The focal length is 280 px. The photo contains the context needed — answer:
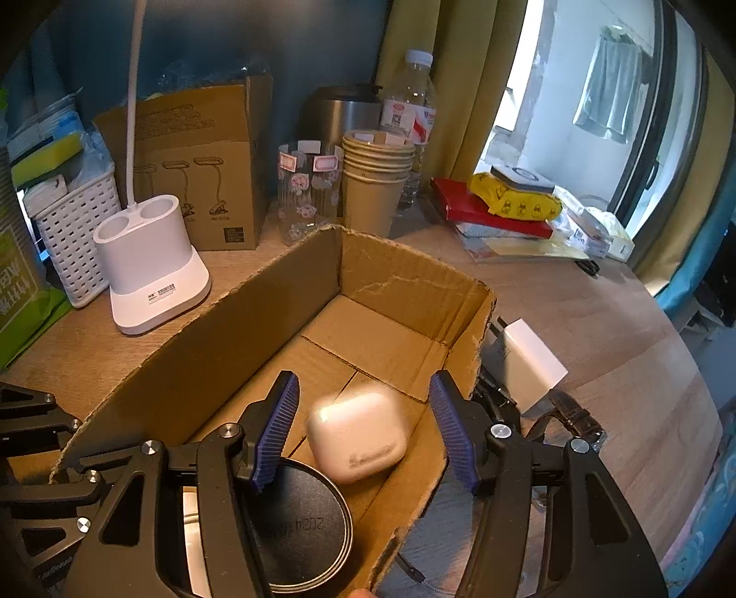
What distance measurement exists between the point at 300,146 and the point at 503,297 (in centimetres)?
26.6

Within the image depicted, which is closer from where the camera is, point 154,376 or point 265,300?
point 154,376

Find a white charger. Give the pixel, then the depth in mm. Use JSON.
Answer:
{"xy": [529, 359], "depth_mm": 166}

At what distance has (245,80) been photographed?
163 millimetres

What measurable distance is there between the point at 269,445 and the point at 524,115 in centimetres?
244.4

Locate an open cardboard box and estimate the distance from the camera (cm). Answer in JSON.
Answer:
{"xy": [258, 318], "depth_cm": 16.9}

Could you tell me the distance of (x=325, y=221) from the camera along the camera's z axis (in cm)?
27.3

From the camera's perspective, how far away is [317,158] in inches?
8.76

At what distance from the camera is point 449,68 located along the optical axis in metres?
0.265

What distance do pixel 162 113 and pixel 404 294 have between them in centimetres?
25.4

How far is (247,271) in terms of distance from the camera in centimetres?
26.0

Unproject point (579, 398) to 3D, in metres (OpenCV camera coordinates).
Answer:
(0.195, 0.088, 0.192)

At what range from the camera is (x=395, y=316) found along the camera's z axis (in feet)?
0.724

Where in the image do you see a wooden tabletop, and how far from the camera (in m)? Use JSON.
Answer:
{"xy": [607, 322], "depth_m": 0.268}

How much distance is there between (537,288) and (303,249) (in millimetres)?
272

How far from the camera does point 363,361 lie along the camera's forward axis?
0.199 meters

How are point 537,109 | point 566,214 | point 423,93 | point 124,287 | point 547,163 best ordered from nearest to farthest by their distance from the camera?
point 124,287, point 423,93, point 566,214, point 537,109, point 547,163

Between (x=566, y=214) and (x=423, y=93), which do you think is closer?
(x=423, y=93)

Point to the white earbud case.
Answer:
(357, 435)

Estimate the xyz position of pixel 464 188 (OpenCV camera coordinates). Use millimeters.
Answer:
(152, -171, 387)

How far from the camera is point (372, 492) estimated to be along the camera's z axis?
0.136 meters
